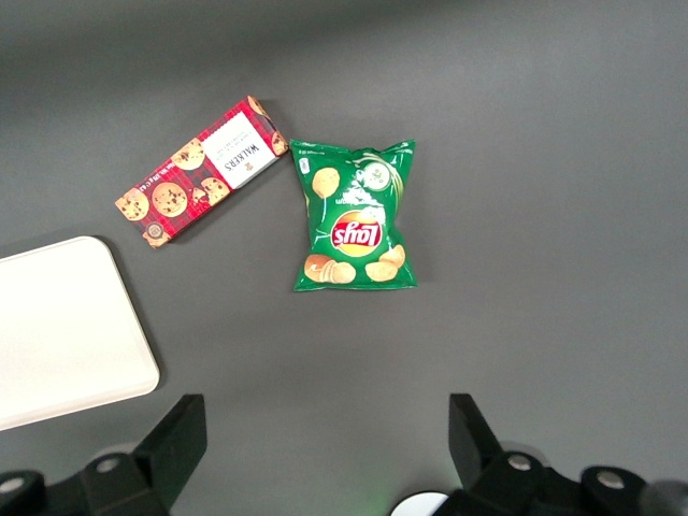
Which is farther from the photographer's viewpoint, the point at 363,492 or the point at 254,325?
the point at 363,492

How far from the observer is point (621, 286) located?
576 millimetres

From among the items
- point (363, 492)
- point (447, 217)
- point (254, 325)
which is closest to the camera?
point (447, 217)

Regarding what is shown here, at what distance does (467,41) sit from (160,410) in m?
0.676

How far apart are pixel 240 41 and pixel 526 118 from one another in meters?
0.360

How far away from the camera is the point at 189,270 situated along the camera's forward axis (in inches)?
22.94

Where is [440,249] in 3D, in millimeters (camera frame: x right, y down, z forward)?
(119, -6, 567)

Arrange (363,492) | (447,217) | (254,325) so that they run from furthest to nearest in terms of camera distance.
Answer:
1. (363,492)
2. (254,325)
3. (447,217)

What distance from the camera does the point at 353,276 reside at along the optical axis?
53.4 centimetres

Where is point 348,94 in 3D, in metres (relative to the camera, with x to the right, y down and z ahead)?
(-0.002, -0.199, 0.526)

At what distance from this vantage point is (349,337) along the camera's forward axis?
0.598m

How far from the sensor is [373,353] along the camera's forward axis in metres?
0.603

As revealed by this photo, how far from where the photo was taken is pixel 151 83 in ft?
1.737

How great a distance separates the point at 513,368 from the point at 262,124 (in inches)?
18.54

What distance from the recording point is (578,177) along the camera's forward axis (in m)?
0.541

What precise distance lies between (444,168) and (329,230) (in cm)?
16.8

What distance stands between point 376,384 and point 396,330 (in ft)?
0.289

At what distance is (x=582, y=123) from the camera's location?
0.526 m

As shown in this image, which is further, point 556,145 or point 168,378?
point 168,378

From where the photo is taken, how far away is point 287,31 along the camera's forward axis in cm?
51.2

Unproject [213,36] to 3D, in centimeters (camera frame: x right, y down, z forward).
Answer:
(-16.5, -26.4, 51.5)

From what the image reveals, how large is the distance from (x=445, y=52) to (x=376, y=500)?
65.0 centimetres
